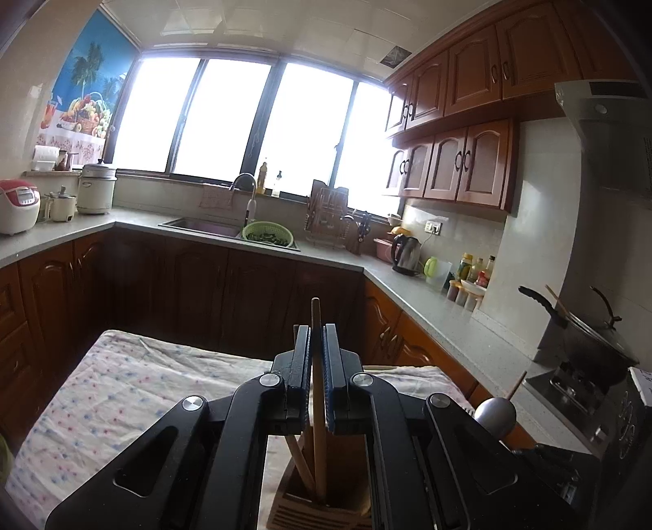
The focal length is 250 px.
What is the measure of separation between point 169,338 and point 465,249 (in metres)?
1.830

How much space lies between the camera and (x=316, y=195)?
1.629 meters

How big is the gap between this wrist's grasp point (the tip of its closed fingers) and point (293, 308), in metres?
1.234

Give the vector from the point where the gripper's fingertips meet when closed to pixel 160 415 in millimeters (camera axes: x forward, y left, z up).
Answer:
(133, 219, -176)

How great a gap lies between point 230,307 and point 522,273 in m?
1.371

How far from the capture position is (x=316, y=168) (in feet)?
6.240

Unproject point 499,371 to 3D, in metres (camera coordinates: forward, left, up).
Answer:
(0.486, -0.489, -0.272)

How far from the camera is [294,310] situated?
1350mm

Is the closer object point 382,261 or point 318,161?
point 382,261

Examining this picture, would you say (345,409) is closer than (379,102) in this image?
Yes

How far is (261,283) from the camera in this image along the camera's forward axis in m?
1.285

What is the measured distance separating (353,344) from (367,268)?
0.408 meters

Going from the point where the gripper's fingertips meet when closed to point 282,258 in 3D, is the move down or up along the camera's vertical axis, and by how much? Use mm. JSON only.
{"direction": "up", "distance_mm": 82}

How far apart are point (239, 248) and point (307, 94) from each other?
146.4 cm

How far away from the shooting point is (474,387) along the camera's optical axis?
19.66 inches

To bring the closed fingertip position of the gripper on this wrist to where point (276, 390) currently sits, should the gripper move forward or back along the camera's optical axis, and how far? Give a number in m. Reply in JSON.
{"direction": "back", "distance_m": 0.057}

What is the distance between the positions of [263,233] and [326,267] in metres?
0.481

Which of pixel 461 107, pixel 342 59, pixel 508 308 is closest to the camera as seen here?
pixel 508 308

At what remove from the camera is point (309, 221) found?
1.624 meters

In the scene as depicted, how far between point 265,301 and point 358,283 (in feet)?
1.660

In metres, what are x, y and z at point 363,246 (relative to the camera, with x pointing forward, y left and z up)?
(1.785, -0.355, 0.155)

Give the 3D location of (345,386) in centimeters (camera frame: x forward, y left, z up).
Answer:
(7.7, -1.1, -4.0)

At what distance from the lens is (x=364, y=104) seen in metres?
1.814

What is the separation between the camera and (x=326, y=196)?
1606 mm

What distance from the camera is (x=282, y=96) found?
5.575ft

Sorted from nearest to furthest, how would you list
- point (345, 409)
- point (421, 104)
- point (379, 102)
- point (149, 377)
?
point (345, 409) < point (149, 377) < point (421, 104) < point (379, 102)

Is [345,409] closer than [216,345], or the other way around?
[345,409]
